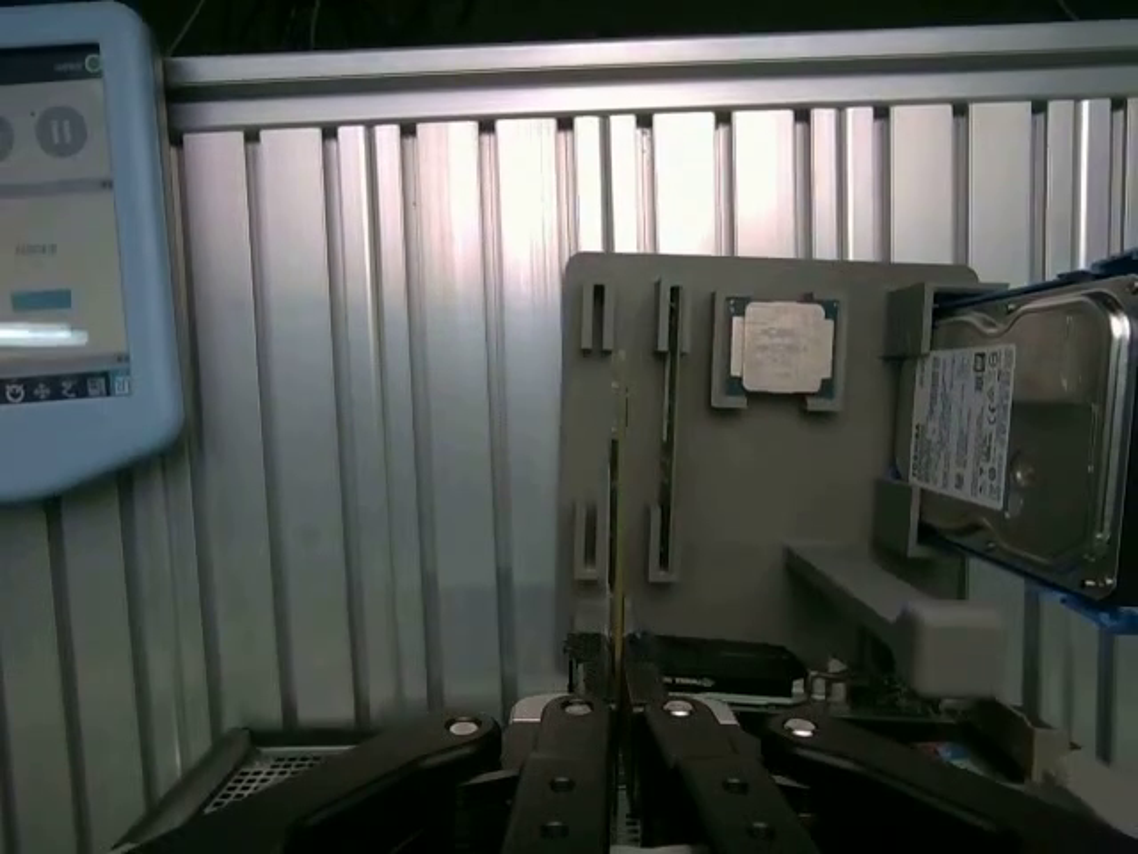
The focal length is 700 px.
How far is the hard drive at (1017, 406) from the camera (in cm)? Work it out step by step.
Physical size ≈ 10.4 cm
Edge pixels: (1017, 290), (1017, 570)
Size in the image = 570 - 290 = 280 px
Depth = focal length · physical size / size in the image = 700 · 10.4 / 280 = 26.0 cm
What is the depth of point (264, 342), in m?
0.362
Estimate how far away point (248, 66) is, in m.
0.351
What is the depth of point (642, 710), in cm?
11.1
